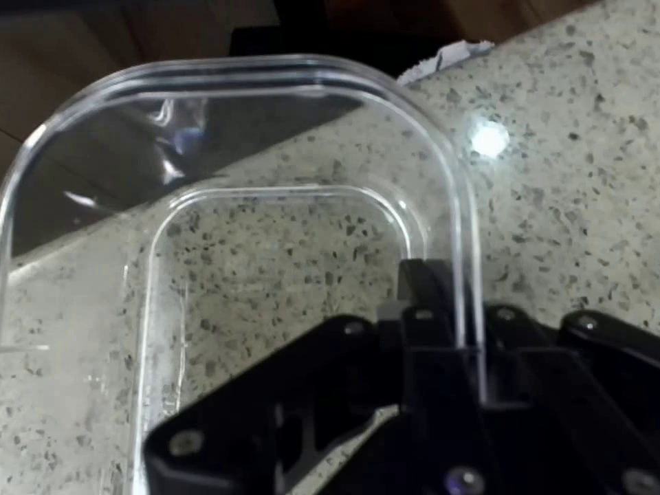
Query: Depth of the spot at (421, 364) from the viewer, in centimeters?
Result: 10.0 cm
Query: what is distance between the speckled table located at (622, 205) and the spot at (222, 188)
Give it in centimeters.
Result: 15.3 cm
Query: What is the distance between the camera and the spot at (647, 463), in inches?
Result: 2.8 in
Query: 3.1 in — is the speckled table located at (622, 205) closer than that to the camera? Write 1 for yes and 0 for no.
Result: 0
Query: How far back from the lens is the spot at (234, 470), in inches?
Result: 3.4 in
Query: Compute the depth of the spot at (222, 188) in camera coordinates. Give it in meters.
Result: 0.201 m
